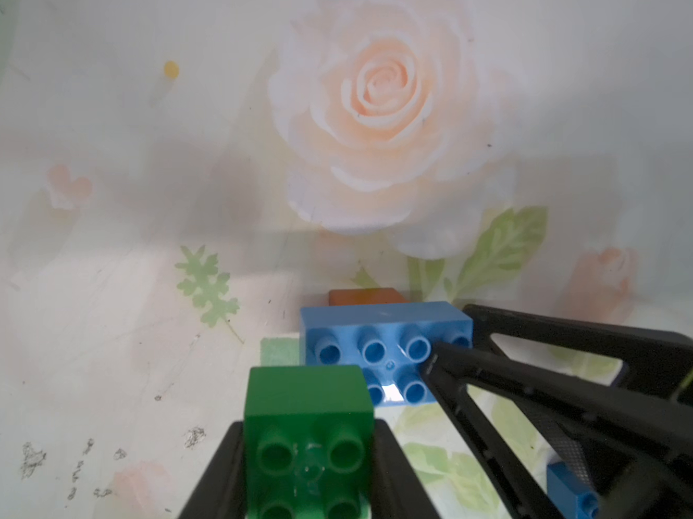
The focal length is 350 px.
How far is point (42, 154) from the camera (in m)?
0.142
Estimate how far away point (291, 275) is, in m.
0.163
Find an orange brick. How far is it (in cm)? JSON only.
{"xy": [341, 296], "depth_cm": 16.5}
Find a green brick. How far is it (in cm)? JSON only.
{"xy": [309, 408], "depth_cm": 8.5}
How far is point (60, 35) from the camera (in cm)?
13.6
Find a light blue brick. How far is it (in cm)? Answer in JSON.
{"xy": [382, 337], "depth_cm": 13.5}
